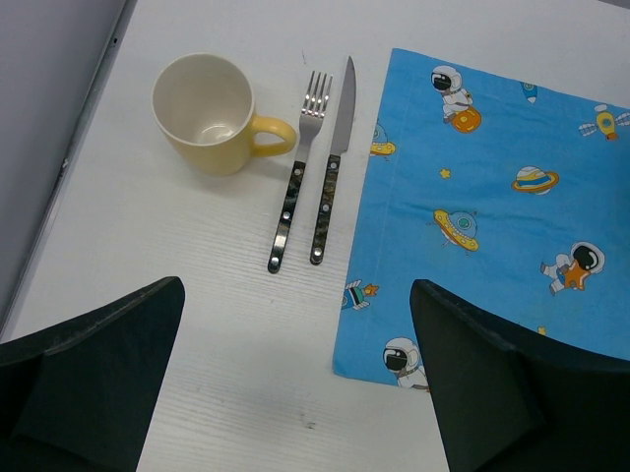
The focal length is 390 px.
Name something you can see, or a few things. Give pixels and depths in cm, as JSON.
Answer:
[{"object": "yellow mug", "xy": [206, 113], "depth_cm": 37.4}, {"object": "fork", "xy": [295, 187], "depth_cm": 38.7}]

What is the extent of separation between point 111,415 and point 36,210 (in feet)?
1.210

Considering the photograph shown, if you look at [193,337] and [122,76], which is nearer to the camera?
[193,337]

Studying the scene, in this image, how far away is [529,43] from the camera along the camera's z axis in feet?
1.493

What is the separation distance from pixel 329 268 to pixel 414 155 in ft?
0.508

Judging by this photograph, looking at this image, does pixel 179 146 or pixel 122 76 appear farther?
pixel 122 76

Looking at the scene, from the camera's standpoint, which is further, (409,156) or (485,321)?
(409,156)

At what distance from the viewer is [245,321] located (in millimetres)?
368

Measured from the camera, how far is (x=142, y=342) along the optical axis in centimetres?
11.4

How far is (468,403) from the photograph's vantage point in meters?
0.096

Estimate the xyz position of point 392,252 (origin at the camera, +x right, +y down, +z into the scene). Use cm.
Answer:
(8.2, 1.0, 39.2)

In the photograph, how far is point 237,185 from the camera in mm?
391

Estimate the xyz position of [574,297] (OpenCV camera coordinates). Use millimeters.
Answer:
(276, 58, 399)

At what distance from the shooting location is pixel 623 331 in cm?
39.8

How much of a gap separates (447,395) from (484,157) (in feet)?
1.217

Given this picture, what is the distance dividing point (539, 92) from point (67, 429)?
0.527 m

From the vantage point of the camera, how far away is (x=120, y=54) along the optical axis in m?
0.406

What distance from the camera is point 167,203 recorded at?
0.382 m
